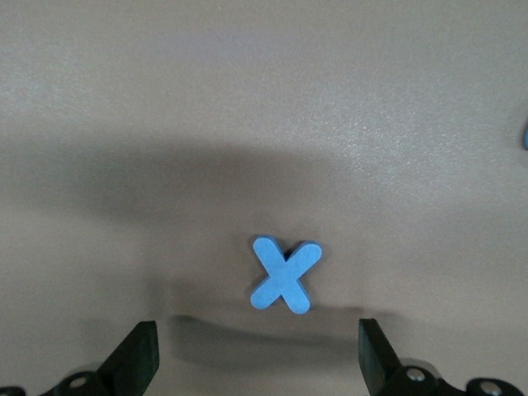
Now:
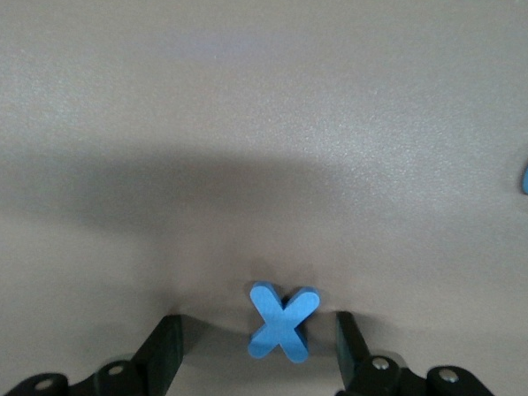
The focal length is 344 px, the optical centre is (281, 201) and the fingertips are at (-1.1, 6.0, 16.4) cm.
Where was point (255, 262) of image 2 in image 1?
[258, 217]
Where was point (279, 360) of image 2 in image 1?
[281, 311]
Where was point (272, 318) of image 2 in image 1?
[275, 269]
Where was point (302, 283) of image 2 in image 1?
[304, 237]
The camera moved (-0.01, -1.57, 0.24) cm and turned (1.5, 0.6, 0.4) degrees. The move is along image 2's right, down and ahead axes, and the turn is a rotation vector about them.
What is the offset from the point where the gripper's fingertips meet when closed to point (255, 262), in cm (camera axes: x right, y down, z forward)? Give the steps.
In image 1: (258, 217)
Lens distortion: small
Without the rotation = (258, 217) rotated by (-1.5, -0.6, -0.4) degrees = (254, 226)
Disparity in y = 226 - 262 = -36 px
Pixels from centre = 226 - 201 = 25 px
Depth = (focal length * move down - pixels from centre * move ahead) / disparity = (344 * (-1.57) - 25 * 0.24) / (-36) = (-540.08 - 6) / (-36) = -546.08 / (-36) = 15.2 cm
Right of the camera = (x - centre x) * depth / focal length = (255 - 281) * 15.2 / 344 = -1.1 cm
Down from the camera = (y - centre y) * depth / focal length = (262 - 201) * 15.2 / 344 = 2.7 cm
From the fingertips = (right, down, depth) - fingertips = (-1.1, 2.7, 15.2) - (-1.1, 6.0, 16.4) = (0.0, -3.3, -1.2) cm
If I closed now, would that point be between the fingertips? no
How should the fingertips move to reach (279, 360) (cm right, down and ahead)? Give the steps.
In image 1: (281, 311)
Lens distortion: small
Without the rotation = (281, 311) rotated by (-1.5, -0.6, -0.4) degrees = (278, 321)
Disparity in y = 321 - 360 = -39 px
Pixels from centre = 321 - 201 = 120 px
Depth = (focal length * move down - pixels from centre * move ahead) / disparity = (344 * (-1.57) - 120 * 0.24) / (-39) = (-540.08 - 28.8) / (-39) = -568.88 / (-39) = 14.6 cm
Right of the camera = (x - centre x) * depth / focal length = (279 - 281) * 14.6 / 344 = -0.1 cm
Down from the camera = (y - centre y) * depth / focal length = (360 - 201) * 14.6 / 344 = 6.7 cm
From the fingertips = (right, down, depth) - fingertips = (-0.1, 6.7, 14.6) - (-1.1, 6.0, 16.4) = (1.0, 0.7, -1.8) cm
If I closed now, would that point be between the fingertips? yes
